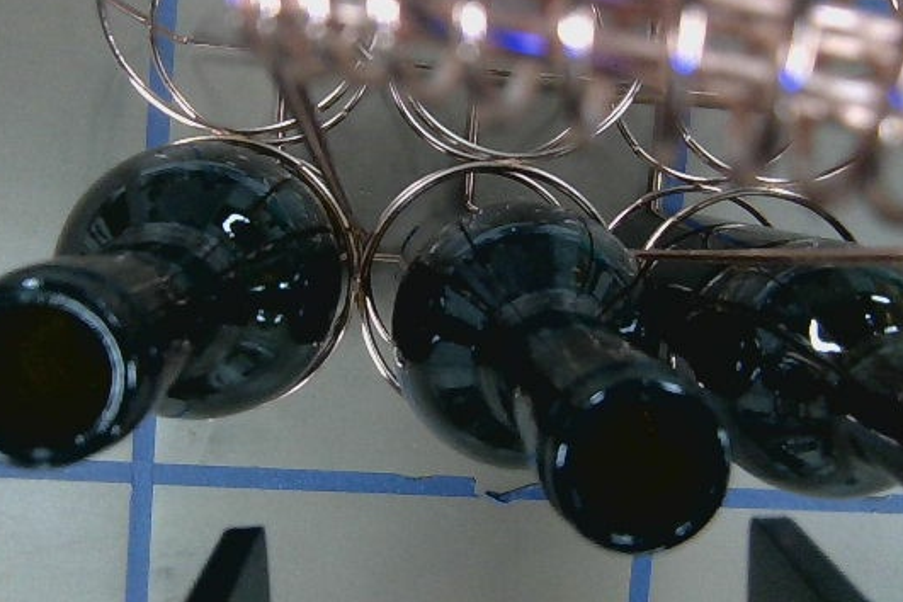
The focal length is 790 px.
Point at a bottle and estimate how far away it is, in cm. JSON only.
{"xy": [189, 295], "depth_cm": 14.0}
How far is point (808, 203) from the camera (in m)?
0.38
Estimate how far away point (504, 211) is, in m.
0.21
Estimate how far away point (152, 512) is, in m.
0.36
